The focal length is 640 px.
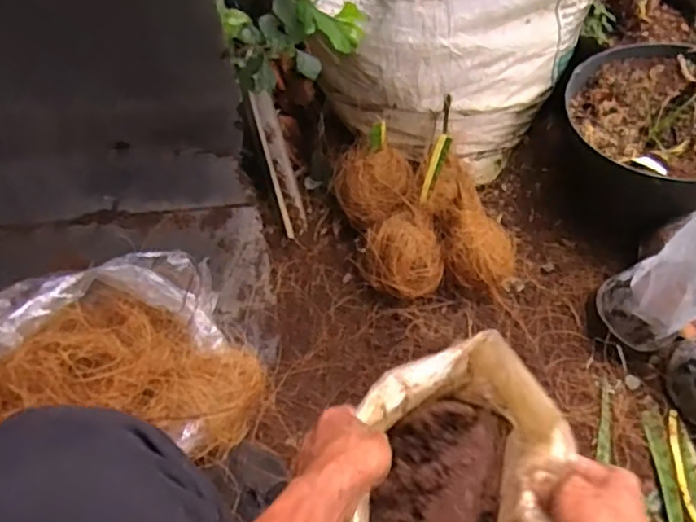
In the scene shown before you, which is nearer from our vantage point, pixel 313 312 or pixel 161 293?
pixel 161 293

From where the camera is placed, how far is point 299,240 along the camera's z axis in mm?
810

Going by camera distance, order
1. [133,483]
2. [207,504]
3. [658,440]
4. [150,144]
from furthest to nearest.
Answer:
[150,144]
[658,440]
[207,504]
[133,483]

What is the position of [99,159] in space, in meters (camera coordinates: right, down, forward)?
(-0.286, -0.118, 0.767)

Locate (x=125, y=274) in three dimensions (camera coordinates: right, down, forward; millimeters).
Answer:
(-198, 12, 593)

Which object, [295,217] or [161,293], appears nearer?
[161,293]

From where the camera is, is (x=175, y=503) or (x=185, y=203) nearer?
(x=175, y=503)

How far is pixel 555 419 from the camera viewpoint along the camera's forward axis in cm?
48.9

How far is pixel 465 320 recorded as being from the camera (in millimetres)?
753

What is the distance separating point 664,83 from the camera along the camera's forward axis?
78.4cm

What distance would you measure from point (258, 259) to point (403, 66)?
0.28 m

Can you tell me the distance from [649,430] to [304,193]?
1.659 ft

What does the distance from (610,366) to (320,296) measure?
13.76 inches

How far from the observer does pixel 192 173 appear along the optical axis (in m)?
0.79

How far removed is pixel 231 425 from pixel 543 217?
49.1 centimetres

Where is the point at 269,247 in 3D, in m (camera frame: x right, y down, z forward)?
(-0.095, -0.016, 0.787)

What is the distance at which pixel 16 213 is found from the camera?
76.5cm

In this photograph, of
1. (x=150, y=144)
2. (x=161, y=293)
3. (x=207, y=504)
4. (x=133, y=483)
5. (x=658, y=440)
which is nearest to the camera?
(x=133, y=483)

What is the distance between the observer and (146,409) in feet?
1.86

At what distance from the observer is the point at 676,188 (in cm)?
70.9

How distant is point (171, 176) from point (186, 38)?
20.4 centimetres

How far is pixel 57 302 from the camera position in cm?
57.1

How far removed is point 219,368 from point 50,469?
0.27 metres
